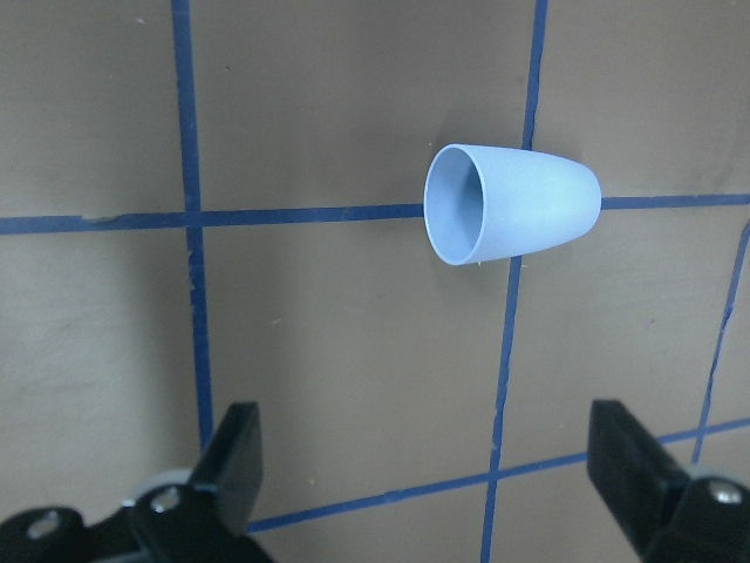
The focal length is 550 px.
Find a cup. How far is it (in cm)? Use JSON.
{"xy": [498, 202], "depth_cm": 33.4}
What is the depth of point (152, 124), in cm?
33.2
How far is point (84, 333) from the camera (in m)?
0.353
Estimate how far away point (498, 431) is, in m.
0.478
